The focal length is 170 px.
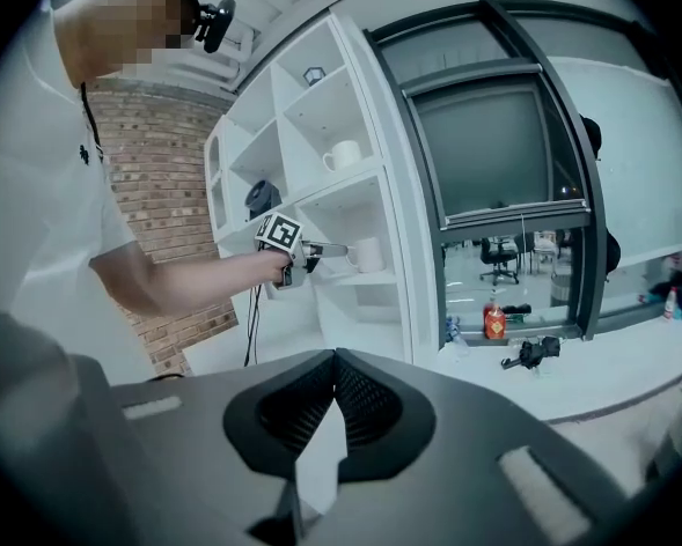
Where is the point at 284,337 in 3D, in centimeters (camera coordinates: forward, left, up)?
(74.5, 25.4, -29.1)

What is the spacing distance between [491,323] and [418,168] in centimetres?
92.8

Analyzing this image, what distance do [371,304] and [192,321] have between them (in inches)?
40.68

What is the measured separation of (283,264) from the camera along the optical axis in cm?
35.1

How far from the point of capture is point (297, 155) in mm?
508

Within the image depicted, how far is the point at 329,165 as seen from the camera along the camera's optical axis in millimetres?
458

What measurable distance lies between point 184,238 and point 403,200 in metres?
1.172

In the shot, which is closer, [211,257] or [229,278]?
[229,278]

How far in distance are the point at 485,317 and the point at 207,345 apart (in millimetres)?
1551

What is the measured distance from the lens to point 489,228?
69.0 cm

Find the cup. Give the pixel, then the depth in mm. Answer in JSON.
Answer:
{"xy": [368, 253], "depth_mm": 475}

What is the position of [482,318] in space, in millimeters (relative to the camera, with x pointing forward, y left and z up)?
(932, -901, -297)

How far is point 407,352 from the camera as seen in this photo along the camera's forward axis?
0.419m

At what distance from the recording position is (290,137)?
48.3cm

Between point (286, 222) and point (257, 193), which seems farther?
point (257, 193)

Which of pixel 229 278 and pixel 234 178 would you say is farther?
pixel 234 178

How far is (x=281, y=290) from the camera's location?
3.476ft

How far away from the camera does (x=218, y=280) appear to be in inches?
11.54
